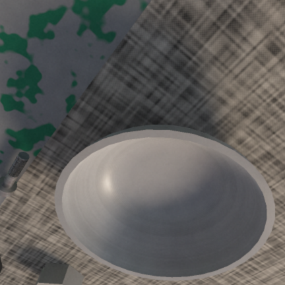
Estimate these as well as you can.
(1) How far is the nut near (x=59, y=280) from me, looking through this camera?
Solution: Around 19.1 cm.
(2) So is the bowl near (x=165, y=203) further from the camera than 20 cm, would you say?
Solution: No.
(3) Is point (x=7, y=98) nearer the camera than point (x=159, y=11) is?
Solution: No.
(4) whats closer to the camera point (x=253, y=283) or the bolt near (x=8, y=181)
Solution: I'd say the bolt near (x=8, y=181).
